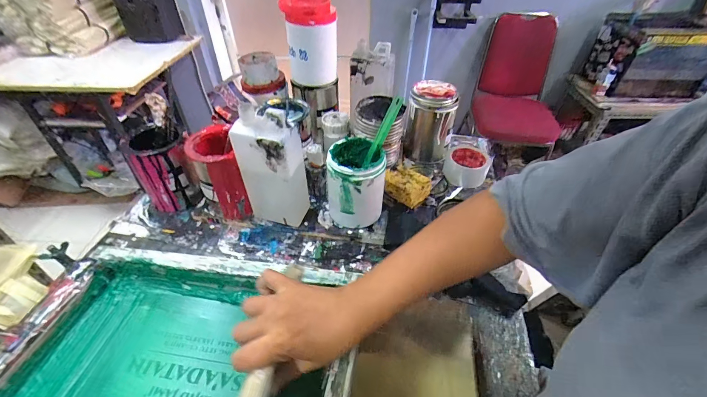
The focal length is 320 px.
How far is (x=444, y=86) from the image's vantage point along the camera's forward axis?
2.381 ft

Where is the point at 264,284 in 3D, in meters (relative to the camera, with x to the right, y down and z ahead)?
(-0.104, 0.101, 0.373)

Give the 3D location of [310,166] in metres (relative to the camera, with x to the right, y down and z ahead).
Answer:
(-0.084, -0.062, 0.619)

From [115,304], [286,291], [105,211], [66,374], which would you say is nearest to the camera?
[286,291]

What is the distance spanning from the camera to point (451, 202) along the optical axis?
0.671 metres

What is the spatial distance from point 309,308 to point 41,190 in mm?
2454

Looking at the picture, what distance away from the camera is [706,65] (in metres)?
1.524

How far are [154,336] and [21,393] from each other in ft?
0.519

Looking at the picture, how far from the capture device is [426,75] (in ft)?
7.371

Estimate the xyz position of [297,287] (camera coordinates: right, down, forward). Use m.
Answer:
(-0.062, 0.100, 0.356)

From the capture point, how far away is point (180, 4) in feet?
5.537

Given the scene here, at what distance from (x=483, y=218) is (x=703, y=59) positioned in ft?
6.550

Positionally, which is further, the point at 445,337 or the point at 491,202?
the point at 445,337

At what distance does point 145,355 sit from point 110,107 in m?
1.364

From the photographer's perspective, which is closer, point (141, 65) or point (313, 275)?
point (313, 275)

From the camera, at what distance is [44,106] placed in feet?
4.501

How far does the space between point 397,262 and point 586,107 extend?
6.326ft

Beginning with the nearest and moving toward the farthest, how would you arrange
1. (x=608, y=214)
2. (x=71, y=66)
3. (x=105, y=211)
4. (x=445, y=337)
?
1. (x=608, y=214)
2. (x=445, y=337)
3. (x=71, y=66)
4. (x=105, y=211)

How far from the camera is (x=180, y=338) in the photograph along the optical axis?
0.451 m

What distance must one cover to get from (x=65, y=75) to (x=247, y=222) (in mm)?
1721

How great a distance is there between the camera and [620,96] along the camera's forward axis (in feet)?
5.418

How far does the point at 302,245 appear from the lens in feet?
1.927

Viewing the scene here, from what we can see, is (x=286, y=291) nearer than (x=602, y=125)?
Yes
